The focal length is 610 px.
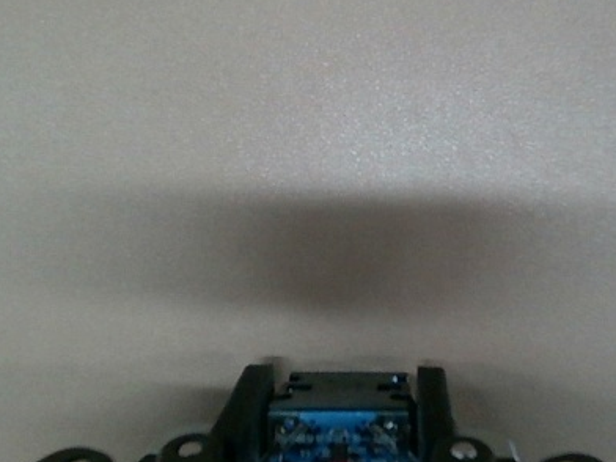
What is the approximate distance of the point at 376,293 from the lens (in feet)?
0.544

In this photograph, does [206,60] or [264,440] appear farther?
[206,60]

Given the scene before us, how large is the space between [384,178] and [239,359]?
6.3 centimetres

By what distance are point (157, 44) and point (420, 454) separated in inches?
4.94

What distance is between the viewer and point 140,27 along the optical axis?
0.172 m

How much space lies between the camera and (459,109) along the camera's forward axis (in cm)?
15.9

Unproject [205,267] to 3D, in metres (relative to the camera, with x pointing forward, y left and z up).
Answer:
(0.173, 0.028, -0.010)

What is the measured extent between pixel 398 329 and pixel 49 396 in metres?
0.099

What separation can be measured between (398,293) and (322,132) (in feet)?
0.158

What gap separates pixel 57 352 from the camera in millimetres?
181

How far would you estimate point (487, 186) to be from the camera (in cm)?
15.9

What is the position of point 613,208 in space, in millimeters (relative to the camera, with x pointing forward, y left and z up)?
(154, -82, 6)

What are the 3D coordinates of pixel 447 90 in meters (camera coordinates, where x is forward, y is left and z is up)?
(0.159, -0.038, 0.038)

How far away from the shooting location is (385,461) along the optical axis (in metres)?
0.139

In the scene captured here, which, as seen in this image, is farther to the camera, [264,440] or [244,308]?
[244,308]

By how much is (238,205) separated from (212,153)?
16 mm

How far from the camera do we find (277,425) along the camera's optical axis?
144mm

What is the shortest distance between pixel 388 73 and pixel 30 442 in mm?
143

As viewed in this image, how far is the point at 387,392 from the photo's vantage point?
0.498 feet

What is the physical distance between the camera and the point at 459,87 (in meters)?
0.158
